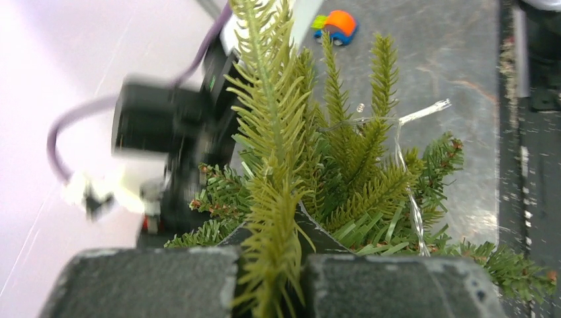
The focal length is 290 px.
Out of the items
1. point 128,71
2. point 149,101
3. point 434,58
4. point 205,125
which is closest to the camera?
point 149,101

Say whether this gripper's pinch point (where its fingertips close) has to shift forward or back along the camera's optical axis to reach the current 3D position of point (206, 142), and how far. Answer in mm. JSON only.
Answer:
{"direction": "forward", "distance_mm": 130}

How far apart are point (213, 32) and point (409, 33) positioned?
17.54 inches

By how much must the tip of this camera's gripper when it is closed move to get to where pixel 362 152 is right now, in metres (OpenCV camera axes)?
(0.045, -0.023, 0.012)

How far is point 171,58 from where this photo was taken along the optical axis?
772 millimetres

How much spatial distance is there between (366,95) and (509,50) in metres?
0.230

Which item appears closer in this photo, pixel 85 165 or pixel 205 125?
pixel 205 125

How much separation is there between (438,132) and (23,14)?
758 mm

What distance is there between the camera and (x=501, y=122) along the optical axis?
0.419 metres

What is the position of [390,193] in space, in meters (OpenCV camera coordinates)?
(0.054, 0.017, 0.146)

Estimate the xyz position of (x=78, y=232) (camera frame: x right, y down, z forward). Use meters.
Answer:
(-0.431, 0.150, 0.591)

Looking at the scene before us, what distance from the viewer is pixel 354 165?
0.165m

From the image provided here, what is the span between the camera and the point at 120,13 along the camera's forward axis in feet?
2.162

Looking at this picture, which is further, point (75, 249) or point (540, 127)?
point (75, 249)

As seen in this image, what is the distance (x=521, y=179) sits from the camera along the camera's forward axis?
15.02 inches

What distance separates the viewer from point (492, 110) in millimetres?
430

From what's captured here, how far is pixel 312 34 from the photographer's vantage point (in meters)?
0.685

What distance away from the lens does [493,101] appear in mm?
434

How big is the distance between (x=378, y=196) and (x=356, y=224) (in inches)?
0.73

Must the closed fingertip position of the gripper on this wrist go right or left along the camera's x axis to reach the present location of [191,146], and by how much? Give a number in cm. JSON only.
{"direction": "left", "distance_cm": 9.0}

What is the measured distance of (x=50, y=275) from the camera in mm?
551

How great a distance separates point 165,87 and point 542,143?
474 mm

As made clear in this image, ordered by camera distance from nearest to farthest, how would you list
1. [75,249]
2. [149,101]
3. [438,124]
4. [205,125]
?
[149,101] → [205,125] → [438,124] → [75,249]

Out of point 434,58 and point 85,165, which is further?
point 85,165

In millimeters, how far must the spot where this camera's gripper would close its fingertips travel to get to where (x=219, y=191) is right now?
46

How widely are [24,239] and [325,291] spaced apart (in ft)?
2.295

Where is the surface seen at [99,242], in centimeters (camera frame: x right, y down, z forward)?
(-40.9, 18.1, 62.5)
